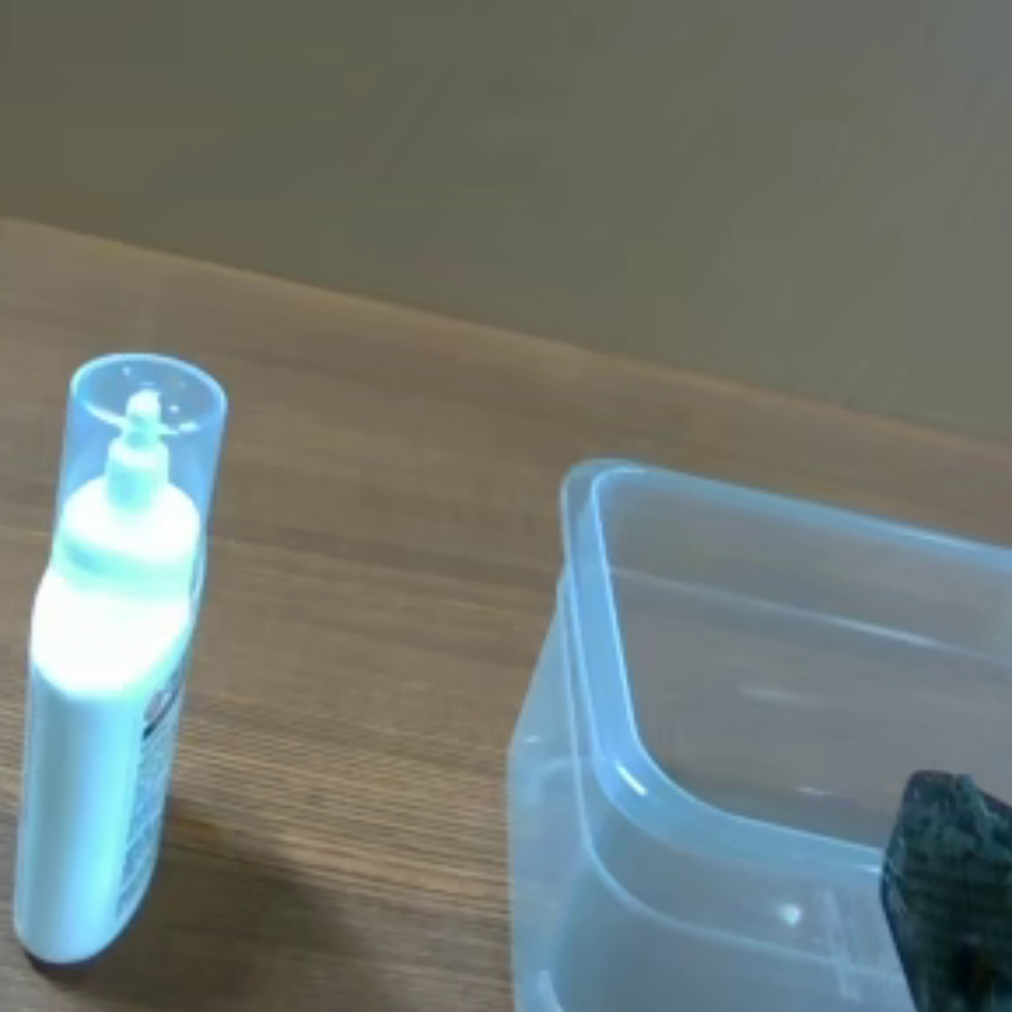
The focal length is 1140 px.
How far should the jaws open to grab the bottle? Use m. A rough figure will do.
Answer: 0.03 m
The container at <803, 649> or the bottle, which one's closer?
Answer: the bottle
